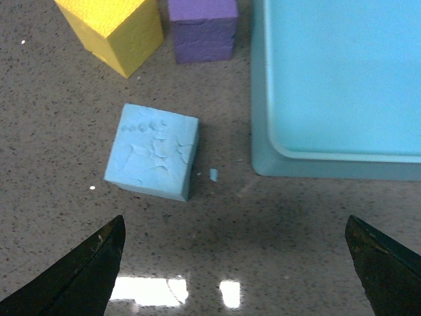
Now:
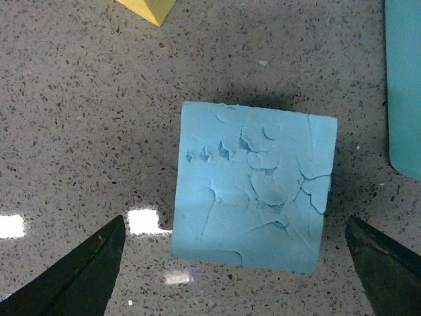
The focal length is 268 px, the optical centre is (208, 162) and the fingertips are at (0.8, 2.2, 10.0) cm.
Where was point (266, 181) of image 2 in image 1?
[160, 145]
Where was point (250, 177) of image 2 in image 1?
[152, 142]
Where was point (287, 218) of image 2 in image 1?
[169, 164]
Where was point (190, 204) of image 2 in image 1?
[119, 152]
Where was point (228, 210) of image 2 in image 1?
[139, 157]
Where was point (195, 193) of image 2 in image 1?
[123, 147]
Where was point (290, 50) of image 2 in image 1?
[199, 99]
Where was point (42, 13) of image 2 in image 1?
[59, 63]
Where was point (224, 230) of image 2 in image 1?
[135, 167]
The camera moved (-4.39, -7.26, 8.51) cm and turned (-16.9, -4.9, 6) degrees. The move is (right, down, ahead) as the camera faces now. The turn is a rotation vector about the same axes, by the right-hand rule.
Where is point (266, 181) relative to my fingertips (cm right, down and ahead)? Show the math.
In image 1: (160, 145)
Lens distortion: small
With the camera's turn undone = (160, 145) rotated by (16.9, 4.9, -6) degrees = (175, 67)
Parallax in y = 67 - 181 = -114 px
Pixels from centre = 67 - 162 = -95 px
Depth = (focal length * move down - pixels from centre * move ahead) / parallax = (268 * (-7.26) - (-95) * 8.51) / (-114) = (-1945.68 - (-808.45)) / (-114) = -1137.23 / (-114) = 10.0 cm
Right of the camera = (x - centre x) * depth / focal length = (266 - 208) * 10.0 / 268 = 2.2 cm
Down from the camera = (y - centre y) * depth / focal length = (181 - 162) * 10.0 / 268 = 0.7 cm
Offset = (right, down, depth) - fingertips = (2.2, 0.7, 10.0) - (0.8, 2.2, 10.0) = (1.4, -1.5, 0.0) cm
Between the fingers? maybe
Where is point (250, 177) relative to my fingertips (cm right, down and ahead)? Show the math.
In image 1: (152, 142)
Lens distortion: small
With the camera's turn undone = (152, 142) rotated by (16.9, 4.9, -6) degrees = (167, 65)
Parallax in y = 65 - 177 = -112 px
Pixels from centre = 65 - 162 = -97 px
Depth = (focal length * move down - pixels from centre * move ahead) / parallax = (268 * (-7.26) - (-97) * 8.51) / (-112) = (-1945.68 - (-825.47)) / (-112) = -1120.21 / (-112) = 10.0 cm
Right of the camera = (x - centre x) * depth / focal length = (250 - 208) * 10.0 / 268 = 1.6 cm
Down from the camera = (y - centre y) * depth / focal length = (177 - 162) * 10.0 / 268 = 0.6 cm
Offset = (right, down, depth) - fingertips = (1.6, 0.6, 10.0) - (0.8, 2.2, 10.0) = (0.8, -1.6, 0.0) cm
Between the fingers? maybe
